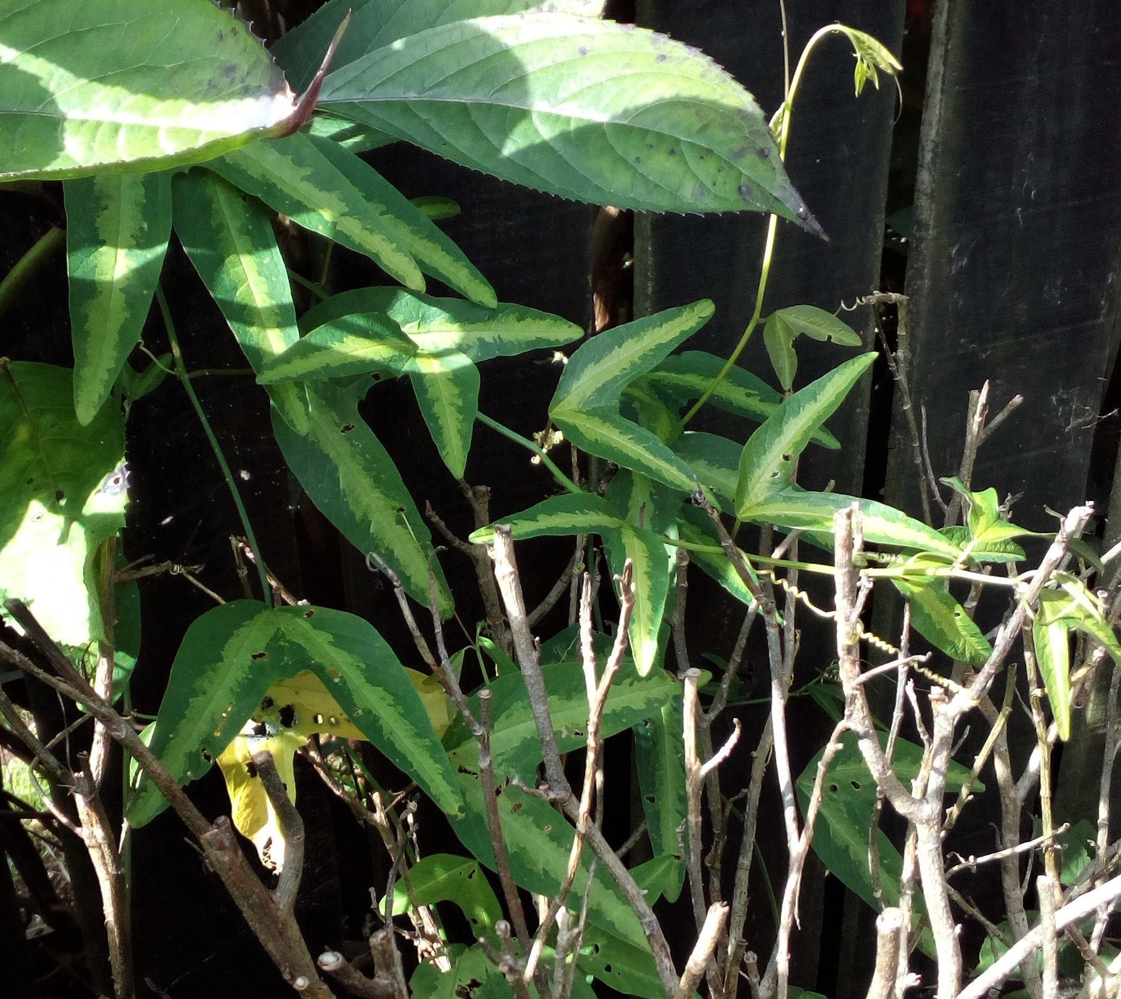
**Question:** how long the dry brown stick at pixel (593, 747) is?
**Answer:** 17.9 centimetres.

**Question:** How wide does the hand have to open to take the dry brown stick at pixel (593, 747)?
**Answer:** 0.6 centimetres.

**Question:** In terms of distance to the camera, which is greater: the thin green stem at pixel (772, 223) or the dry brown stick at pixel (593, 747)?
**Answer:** The thin green stem.

